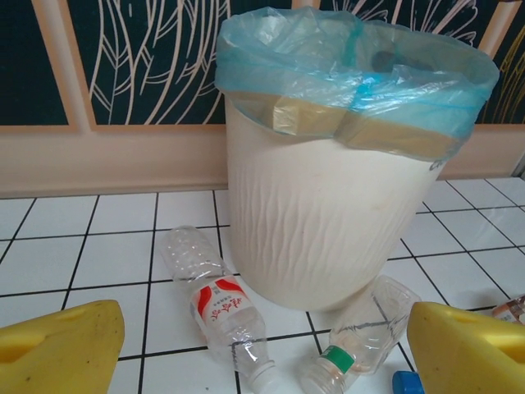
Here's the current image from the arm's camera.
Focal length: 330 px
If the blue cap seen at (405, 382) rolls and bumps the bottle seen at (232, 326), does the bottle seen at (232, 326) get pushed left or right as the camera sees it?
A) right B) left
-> B)
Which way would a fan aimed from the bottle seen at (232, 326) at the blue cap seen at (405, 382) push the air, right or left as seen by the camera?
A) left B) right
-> B)
